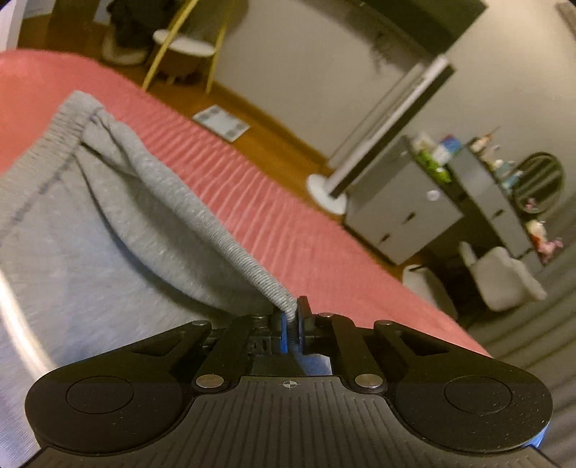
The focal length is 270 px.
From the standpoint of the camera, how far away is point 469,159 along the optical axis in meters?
1.159

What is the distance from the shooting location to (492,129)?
115.6 centimetres

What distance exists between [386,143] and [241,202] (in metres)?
1.185

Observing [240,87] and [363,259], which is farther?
[240,87]

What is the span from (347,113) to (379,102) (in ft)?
0.675

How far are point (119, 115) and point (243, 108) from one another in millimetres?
1459

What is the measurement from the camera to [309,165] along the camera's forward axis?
1596 millimetres

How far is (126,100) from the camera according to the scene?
0.277 meters

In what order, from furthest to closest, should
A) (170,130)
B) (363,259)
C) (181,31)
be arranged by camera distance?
1. (181,31)
2. (363,259)
3. (170,130)

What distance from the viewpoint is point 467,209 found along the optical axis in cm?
117.7

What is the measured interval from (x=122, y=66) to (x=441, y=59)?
177.2 cm

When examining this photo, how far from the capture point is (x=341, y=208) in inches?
57.66

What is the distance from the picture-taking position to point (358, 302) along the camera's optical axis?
0.306 m

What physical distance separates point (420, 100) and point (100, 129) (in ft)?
4.342

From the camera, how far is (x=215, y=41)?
1.240m

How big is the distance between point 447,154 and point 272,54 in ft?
3.799

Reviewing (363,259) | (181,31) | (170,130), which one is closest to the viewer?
(170,130)

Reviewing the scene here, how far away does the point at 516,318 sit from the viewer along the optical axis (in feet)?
3.804

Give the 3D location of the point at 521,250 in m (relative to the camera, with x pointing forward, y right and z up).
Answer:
(1.139, 1.318, -0.041)

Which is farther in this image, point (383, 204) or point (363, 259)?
point (383, 204)

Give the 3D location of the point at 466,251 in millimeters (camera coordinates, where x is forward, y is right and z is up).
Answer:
(1254, 943, -44)

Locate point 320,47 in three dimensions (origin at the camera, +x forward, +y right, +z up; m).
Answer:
(1.234, 0.159, 1.103)

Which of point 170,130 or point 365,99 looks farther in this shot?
point 365,99
